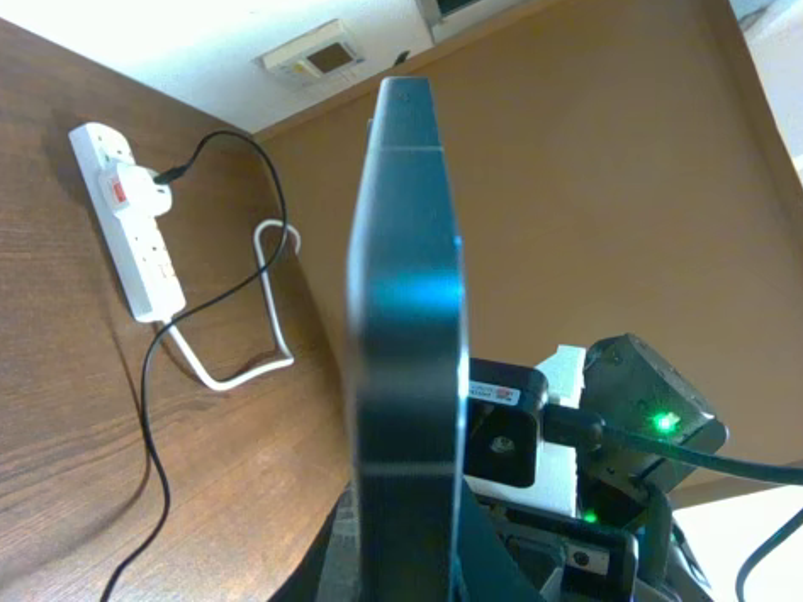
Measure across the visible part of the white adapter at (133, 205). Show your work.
Real span ~ 20.8 cm
Edges: (106, 126), (172, 317)
Span in pixels = sqrt((172 - 106)**2 + (317 - 126)**2) = 202 px
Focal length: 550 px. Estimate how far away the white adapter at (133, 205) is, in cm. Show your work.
Depth = focal length * real span / span in pixels = 550 * 20.8 / 202 = 56.6 cm
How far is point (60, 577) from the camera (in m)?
0.380
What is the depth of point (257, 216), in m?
0.894
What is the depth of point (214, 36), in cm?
66.1
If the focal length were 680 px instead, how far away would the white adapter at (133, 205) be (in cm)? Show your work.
Depth = focal length * real span / span in pixels = 680 * 20.8 / 202 = 70.0 cm
